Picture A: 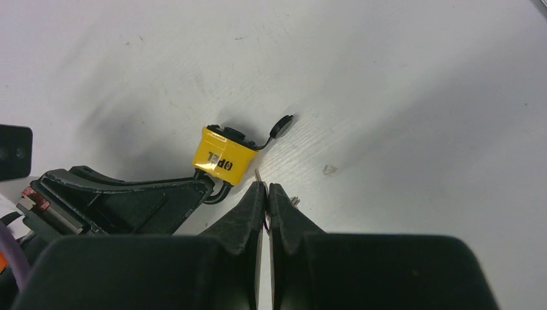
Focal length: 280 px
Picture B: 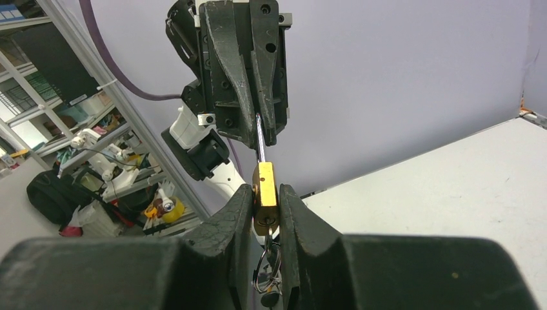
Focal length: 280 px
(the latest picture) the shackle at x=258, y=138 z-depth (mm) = 166
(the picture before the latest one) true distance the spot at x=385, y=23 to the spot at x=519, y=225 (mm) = 182
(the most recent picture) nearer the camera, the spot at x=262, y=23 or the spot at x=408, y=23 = spot at x=262, y=23
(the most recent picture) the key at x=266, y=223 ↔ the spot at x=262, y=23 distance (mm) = 148
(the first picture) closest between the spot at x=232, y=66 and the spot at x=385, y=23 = spot at x=385, y=23
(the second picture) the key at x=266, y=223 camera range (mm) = 134
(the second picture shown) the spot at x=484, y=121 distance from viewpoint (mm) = 861
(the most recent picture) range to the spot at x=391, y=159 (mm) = 896
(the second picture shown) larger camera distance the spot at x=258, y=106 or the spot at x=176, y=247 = spot at x=258, y=106
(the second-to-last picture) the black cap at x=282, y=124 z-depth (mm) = 237
